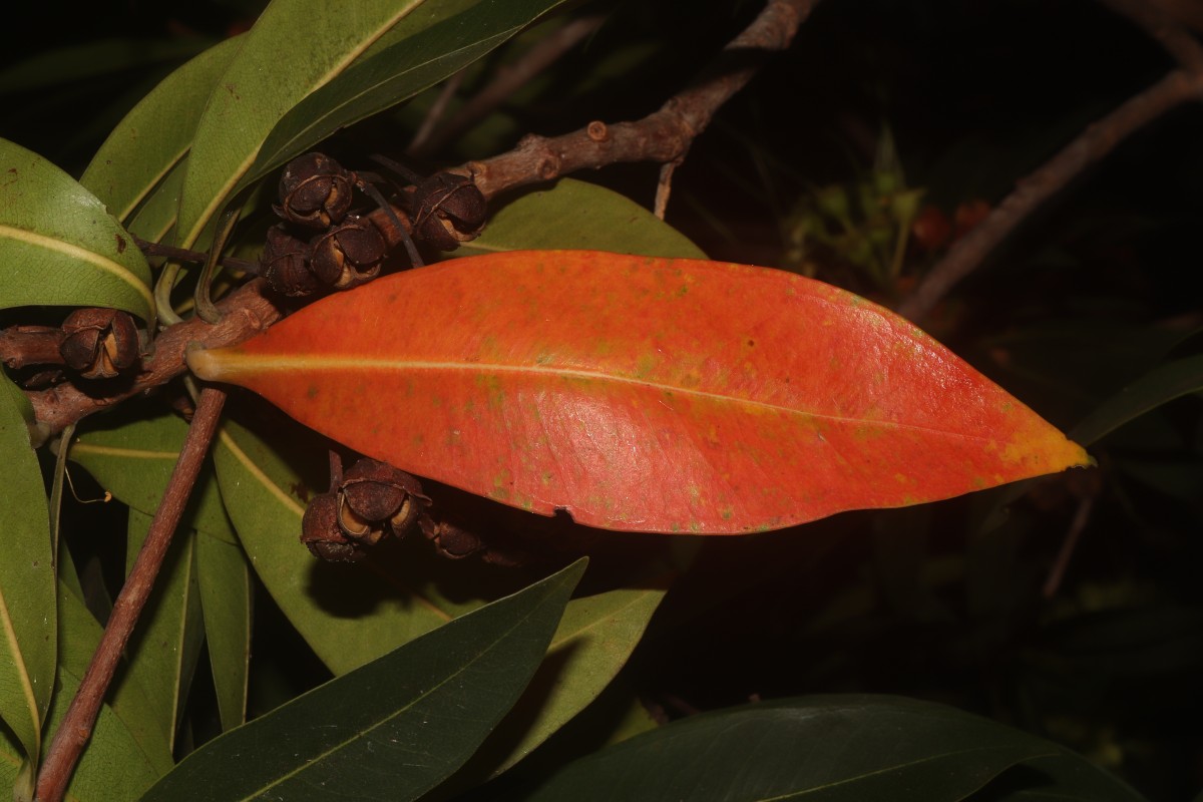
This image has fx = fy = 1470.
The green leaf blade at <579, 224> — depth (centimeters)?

18.0 cm.

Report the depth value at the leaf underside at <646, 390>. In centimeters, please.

14.4 cm.

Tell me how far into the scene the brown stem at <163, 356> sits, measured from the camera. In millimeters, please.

166 mm.

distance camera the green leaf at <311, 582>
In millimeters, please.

174 mm.

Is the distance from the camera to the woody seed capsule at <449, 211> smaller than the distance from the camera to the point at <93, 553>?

Yes.

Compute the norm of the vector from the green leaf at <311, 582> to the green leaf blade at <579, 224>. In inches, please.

2.1 in.

